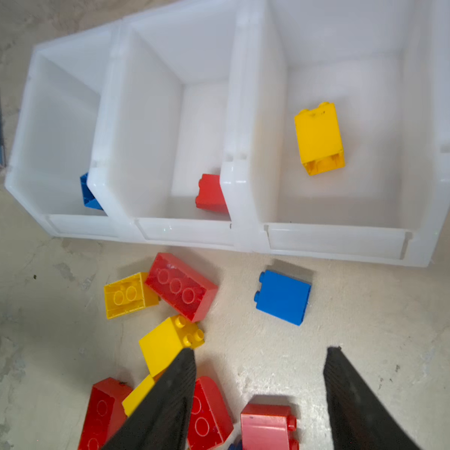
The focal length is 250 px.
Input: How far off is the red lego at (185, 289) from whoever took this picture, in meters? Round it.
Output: Roughly 0.23 m
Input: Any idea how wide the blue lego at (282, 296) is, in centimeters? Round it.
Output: Roughly 4 cm
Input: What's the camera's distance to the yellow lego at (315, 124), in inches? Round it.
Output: Roughly 8 in
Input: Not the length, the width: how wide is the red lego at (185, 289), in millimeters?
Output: Roughly 37 mm
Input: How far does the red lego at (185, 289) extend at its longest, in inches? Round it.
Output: Roughly 3 in
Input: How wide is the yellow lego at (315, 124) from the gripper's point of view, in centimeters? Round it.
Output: Roughly 3 cm
